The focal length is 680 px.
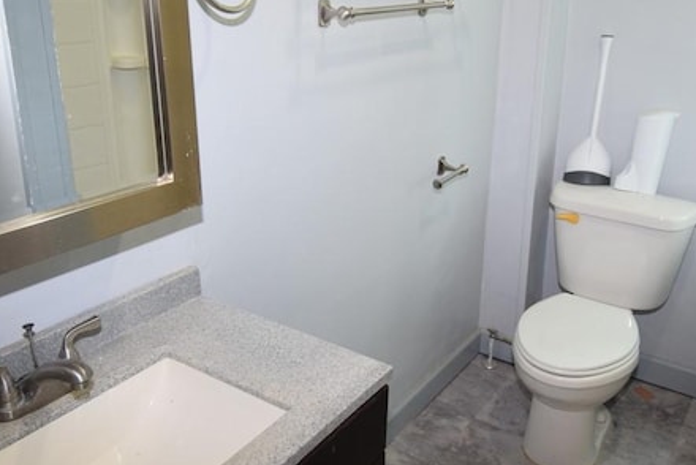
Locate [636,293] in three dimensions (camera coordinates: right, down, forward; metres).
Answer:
(0.97, 0.20, 2.29)

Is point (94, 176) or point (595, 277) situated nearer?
point (94, 176)

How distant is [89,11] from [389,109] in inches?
37.5

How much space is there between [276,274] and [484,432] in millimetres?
1150

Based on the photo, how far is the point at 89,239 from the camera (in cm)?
112

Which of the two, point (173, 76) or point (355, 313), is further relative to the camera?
point (355, 313)

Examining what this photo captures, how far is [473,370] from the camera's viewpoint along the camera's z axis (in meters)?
2.75

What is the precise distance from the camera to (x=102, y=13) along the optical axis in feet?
3.70

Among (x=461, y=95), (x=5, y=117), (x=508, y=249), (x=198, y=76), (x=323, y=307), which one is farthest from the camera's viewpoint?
(x=508, y=249)

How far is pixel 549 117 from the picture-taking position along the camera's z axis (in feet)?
8.07

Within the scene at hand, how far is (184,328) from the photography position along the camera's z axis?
52.2 inches

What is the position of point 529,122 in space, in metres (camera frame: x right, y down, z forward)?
(0.65, -0.40, 2.42)

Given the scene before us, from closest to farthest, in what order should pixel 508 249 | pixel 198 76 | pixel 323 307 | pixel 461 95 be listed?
pixel 198 76 < pixel 323 307 < pixel 461 95 < pixel 508 249

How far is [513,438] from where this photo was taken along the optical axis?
2.36 metres

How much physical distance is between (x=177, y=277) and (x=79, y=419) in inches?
13.6

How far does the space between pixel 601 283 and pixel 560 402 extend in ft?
1.60

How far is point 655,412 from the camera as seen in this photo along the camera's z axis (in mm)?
2505

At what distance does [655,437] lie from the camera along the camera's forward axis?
2363 millimetres

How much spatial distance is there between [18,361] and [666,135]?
2050 mm

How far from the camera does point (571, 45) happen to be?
244cm

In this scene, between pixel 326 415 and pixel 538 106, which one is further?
pixel 538 106

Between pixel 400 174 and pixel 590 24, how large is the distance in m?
0.98

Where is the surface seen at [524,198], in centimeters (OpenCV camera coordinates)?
(66, -13, 252)
